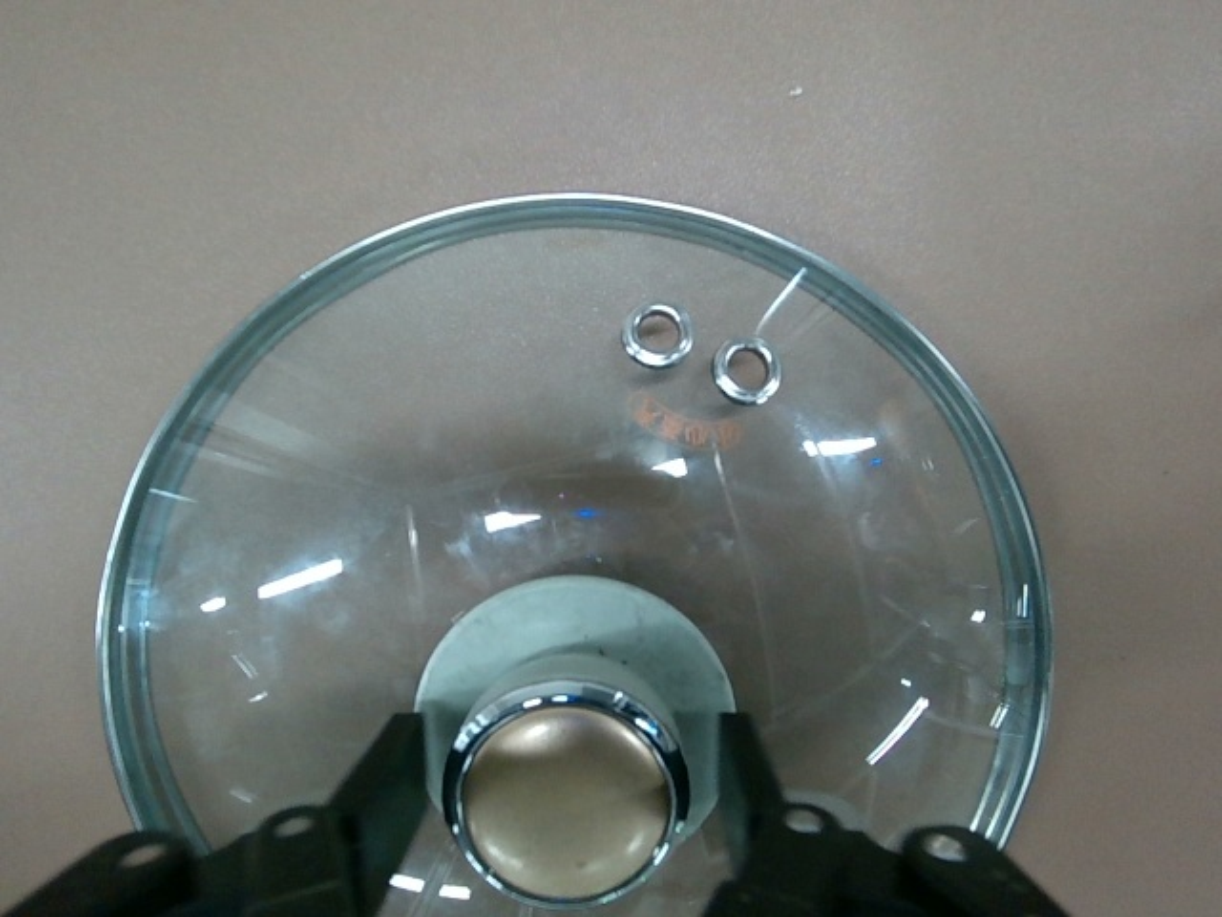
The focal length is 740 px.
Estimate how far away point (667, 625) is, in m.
0.16
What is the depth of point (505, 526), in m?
0.19
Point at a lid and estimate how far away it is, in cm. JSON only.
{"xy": [642, 396], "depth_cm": 18.4}
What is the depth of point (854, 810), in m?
0.20
